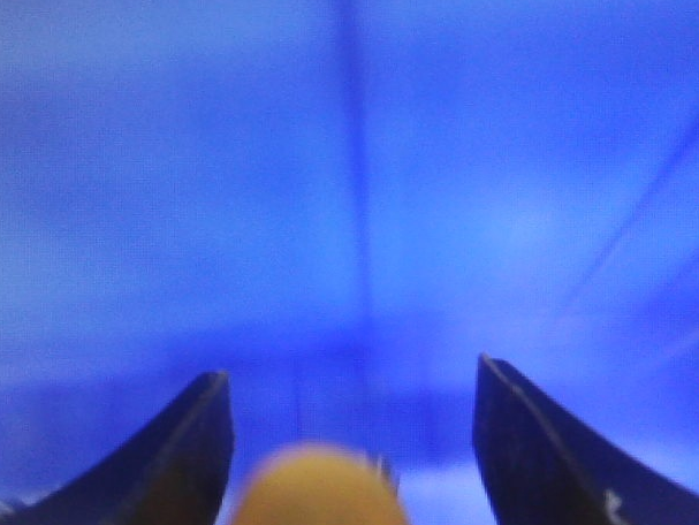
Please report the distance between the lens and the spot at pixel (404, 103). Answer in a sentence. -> The depth of the spot at pixel (404, 103) is 10.2 cm.
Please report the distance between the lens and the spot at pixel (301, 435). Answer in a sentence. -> The depth of the spot at pixel (301, 435) is 20.2 cm.
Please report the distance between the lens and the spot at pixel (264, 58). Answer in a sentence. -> The depth of the spot at pixel (264, 58) is 9.0 cm.
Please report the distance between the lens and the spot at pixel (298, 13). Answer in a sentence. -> The depth of the spot at pixel (298, 13) is 8.4 cm.
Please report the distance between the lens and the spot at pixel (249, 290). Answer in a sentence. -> The depth of the spot at pixel (249, 290) is 16.0 cm.
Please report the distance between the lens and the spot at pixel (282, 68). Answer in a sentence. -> The depth of the spot at pixel (282, 68) is 9.2 cm.
